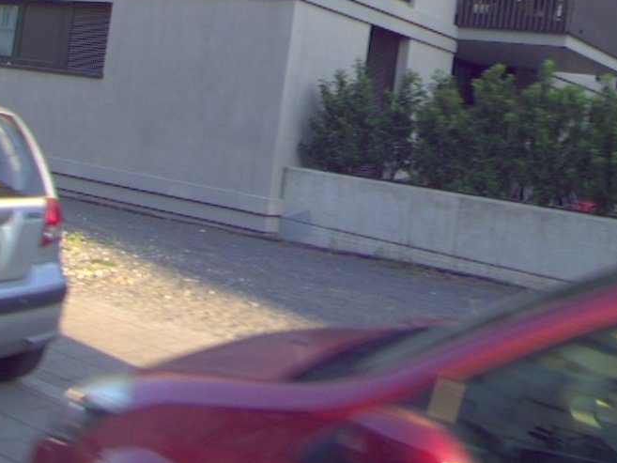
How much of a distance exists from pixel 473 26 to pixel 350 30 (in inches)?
119

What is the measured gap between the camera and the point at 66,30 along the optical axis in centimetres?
1458

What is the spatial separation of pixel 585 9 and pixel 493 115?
15.3 feet

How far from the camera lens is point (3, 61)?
50.2 feet

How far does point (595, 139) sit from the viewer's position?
31.3 ft

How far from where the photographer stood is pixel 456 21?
14.9m

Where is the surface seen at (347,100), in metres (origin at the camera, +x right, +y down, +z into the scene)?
(0.50, -1.59, 11.50)

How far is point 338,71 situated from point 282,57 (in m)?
0.74

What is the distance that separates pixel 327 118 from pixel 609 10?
609cm

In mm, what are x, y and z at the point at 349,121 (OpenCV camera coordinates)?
(538, -1330, 11531)

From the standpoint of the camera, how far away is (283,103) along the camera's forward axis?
1162 centimetres

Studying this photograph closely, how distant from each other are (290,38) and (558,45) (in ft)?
15.4

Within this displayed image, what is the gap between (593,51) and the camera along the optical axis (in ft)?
48.1

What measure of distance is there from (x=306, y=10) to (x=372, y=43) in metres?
2.06

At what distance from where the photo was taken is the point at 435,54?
47.4 feet

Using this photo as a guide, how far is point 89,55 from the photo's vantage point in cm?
1392

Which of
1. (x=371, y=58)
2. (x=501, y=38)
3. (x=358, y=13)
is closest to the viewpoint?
(x=358, y=13)

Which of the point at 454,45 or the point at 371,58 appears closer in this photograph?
the point at 371,58

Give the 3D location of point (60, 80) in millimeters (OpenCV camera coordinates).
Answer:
(-3675, -2205, 14181)

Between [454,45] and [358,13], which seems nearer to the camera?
[358,13]

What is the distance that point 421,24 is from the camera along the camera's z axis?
45.5ft

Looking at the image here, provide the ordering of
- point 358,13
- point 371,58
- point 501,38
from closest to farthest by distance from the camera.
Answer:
point 358,13, point 371,58, point 501,38
